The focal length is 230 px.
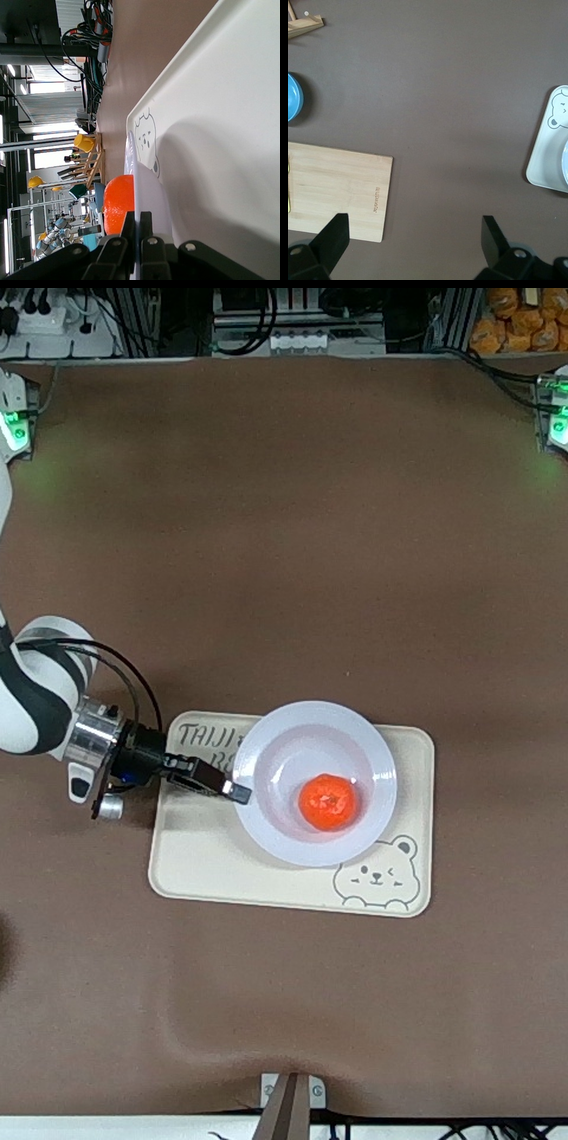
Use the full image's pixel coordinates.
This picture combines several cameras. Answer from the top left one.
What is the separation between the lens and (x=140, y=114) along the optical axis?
357 millimetres

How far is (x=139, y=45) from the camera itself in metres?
0.352

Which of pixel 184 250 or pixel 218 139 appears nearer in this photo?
pixel 184 250

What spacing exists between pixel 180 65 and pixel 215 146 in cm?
8.3

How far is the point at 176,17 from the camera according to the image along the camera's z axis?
218mm

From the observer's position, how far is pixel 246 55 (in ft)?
0.420

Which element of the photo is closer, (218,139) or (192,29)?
(218,139)

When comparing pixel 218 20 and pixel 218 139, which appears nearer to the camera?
pixel 218 20

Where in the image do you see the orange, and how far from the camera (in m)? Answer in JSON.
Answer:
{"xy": [119, 201], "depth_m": 0.203}

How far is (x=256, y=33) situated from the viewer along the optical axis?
0.119 meters

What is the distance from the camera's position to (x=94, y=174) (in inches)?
42.81

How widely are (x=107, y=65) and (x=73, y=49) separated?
173mm

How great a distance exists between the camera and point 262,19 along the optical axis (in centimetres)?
11.4

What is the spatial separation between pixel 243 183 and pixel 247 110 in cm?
4.8

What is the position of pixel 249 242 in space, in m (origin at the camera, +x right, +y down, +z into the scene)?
(0.071, 0.067, 0.142)

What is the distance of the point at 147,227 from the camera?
136 millimetres

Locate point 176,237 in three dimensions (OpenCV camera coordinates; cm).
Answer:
(4.4, 11.5, 26.3)

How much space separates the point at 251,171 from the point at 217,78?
6.8 centimetres
